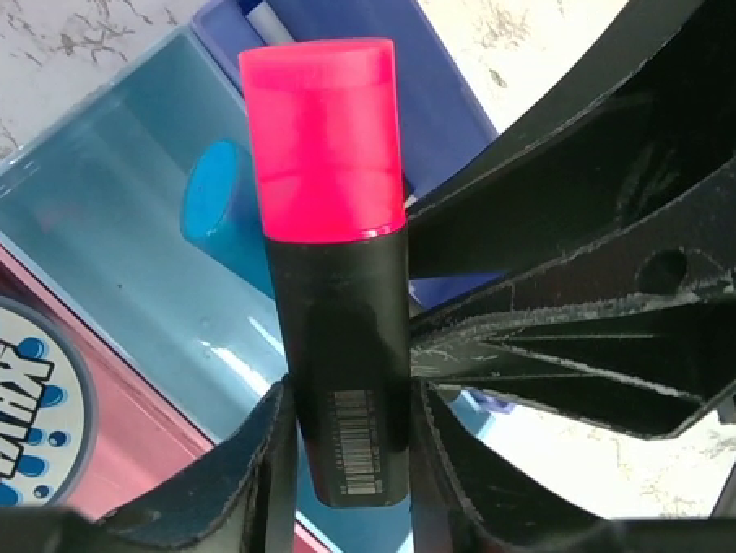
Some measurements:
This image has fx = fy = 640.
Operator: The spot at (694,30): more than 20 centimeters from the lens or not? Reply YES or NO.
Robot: NO.
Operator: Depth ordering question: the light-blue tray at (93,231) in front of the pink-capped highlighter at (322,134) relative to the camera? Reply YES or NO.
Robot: NO.
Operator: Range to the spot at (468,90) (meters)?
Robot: About 0.232 meters.
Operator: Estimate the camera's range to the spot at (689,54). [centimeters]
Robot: About 11.9 centimeters.
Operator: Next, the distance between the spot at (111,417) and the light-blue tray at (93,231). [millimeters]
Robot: About 66 millimeters.
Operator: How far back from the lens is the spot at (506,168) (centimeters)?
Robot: About 14.1 centimeters.
